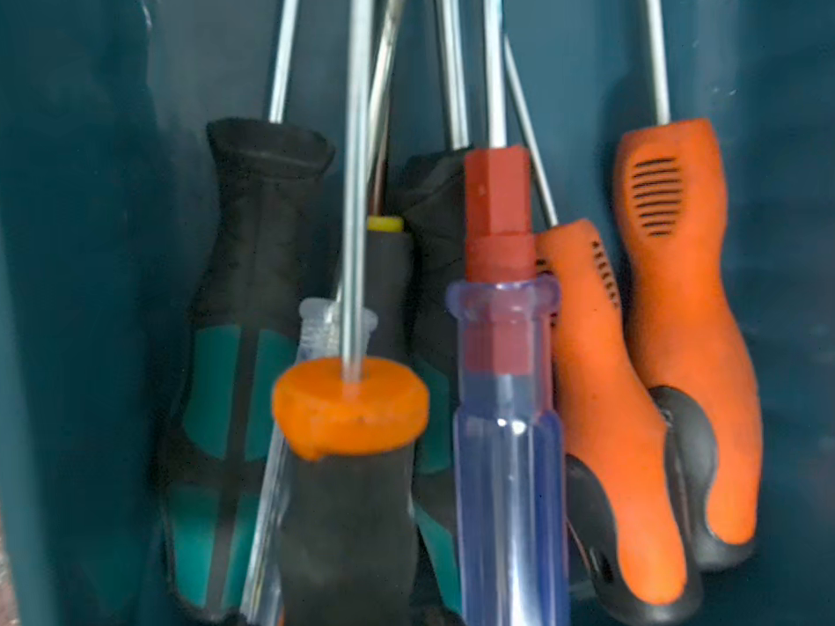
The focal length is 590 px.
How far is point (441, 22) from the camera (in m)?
0.122
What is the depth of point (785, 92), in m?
0.133
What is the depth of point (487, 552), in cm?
11.1
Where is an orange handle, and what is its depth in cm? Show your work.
Position in the image: (670, 180)
Edges: (656, 127), (723, 568)
Size in the image = √((723 - 656)² + (568 - 127)²) = 446 px
Physical size ≈ 9.7 cm
Depth = focal length × physical size / size in the image = 590 × 9.7 / 446 = 12.8 cm
